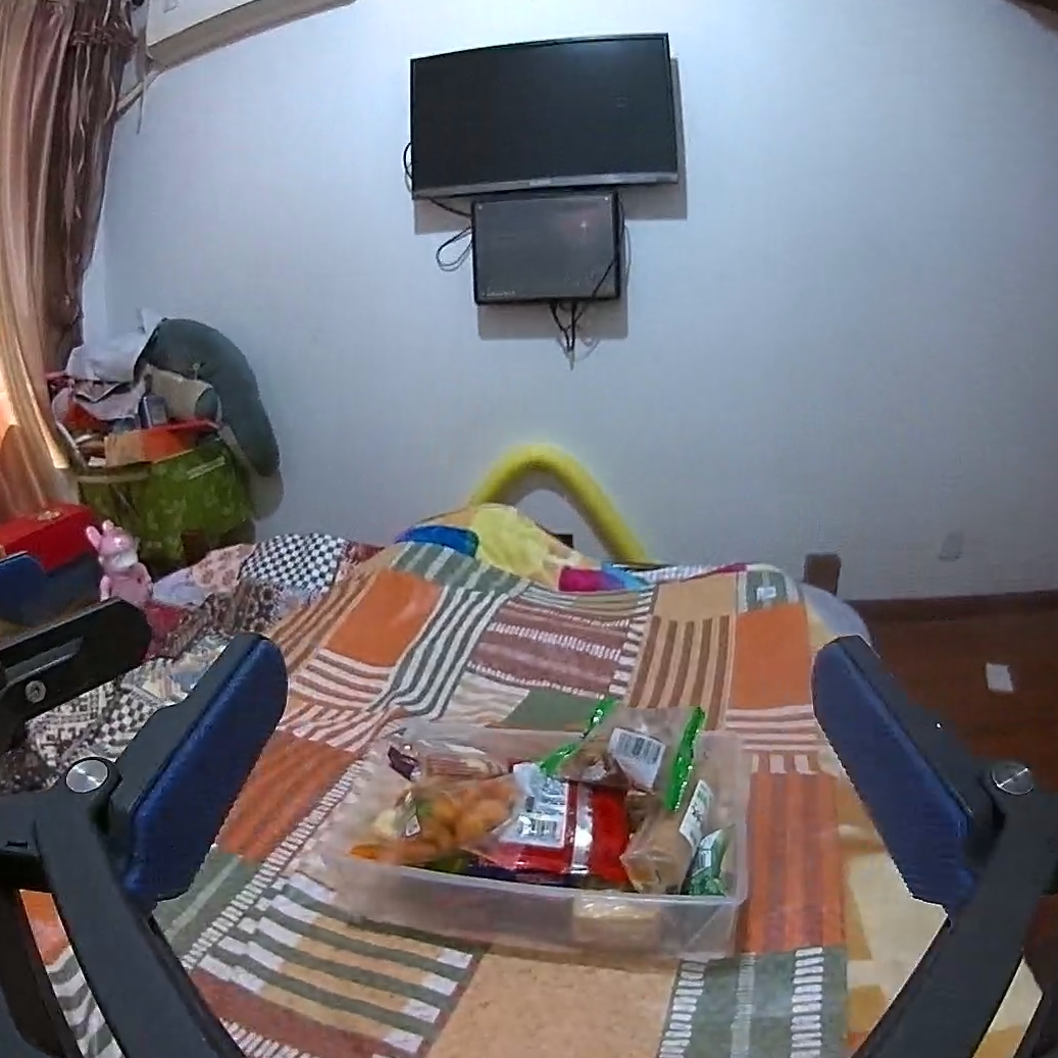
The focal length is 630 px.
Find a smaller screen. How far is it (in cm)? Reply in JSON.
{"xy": [548, 248], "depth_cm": 155.1}
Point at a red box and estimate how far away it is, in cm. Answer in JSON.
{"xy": [33, 534], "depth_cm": 92.8}
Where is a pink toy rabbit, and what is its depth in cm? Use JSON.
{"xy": [117, 564], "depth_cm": 103.6}
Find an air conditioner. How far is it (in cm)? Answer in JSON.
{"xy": [248, 1], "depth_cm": 141.2}
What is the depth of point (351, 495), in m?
1.91
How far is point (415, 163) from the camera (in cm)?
155.1
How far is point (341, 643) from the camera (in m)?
0.81
